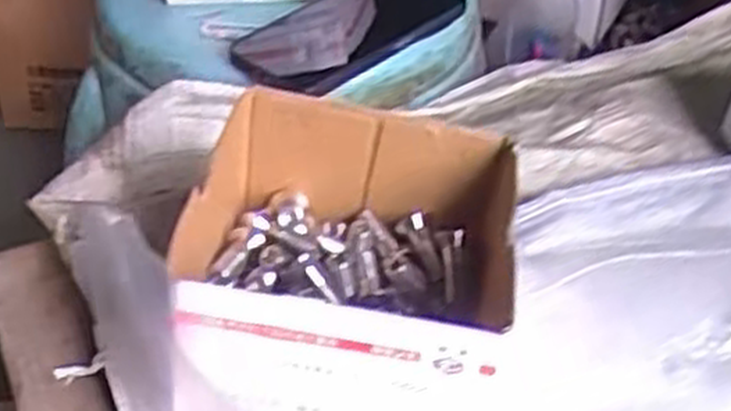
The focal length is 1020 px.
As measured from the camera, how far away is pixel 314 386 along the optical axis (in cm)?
40.0

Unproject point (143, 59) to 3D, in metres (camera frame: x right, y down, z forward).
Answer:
(-0.153, -0.101, 0.710)

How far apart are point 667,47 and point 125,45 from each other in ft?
1.308

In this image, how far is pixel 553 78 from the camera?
2.325 ft

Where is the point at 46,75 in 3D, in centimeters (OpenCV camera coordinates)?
(-33.4, -13.6, 107.5)

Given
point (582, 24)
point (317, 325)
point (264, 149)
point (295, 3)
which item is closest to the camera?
point (317, 325)

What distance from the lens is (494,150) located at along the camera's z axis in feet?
1.577

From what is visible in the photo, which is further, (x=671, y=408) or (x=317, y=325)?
(x=671, y=408)

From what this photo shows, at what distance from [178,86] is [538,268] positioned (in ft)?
0.864

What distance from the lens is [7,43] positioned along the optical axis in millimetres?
1129

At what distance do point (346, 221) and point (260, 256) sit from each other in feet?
0.177

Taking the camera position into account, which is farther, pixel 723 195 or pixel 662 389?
pixel 723 195

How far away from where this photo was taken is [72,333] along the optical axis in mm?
510

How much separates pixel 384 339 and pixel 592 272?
14.5cm

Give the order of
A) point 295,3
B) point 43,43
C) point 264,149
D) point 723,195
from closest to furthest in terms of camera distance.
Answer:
1. point 264,149
2. point 723,195
3. point 295,3
4. point 43,43

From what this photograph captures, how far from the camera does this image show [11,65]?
44.98 inches

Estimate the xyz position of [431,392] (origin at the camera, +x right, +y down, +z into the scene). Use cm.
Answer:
(2.5, 7.2, 39.2)

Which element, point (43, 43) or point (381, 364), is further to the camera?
point (43, 43)

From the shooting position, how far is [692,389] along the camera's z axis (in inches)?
16.95

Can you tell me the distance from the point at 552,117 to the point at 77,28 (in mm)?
588

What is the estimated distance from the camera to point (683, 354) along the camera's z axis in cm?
43.5

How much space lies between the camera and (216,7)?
2.339 ft

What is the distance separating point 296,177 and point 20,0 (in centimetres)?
71.4
